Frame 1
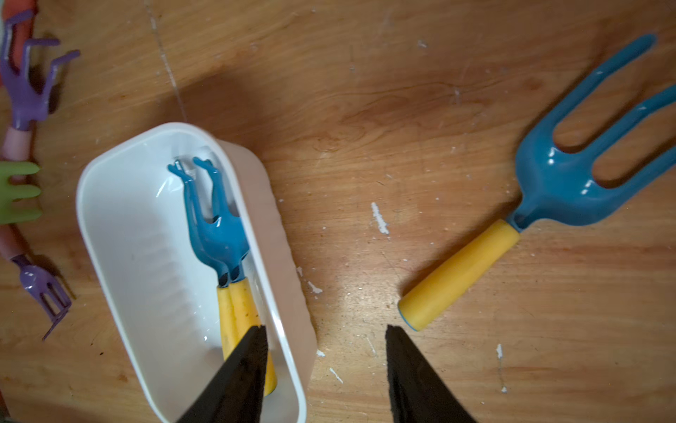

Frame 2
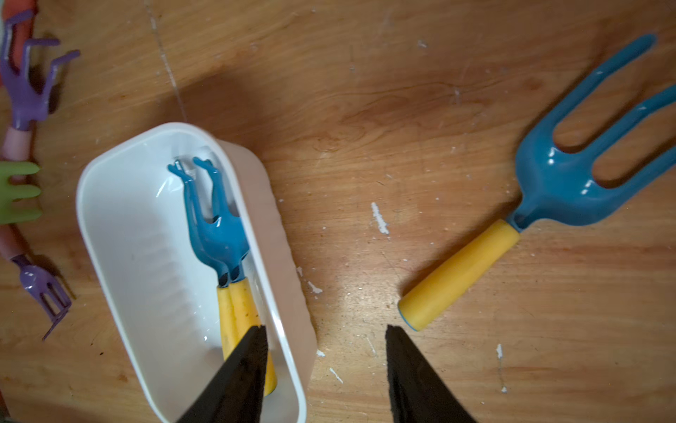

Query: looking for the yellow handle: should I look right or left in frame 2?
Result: Right.
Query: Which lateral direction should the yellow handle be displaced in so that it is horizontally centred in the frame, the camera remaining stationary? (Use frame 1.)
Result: Left.
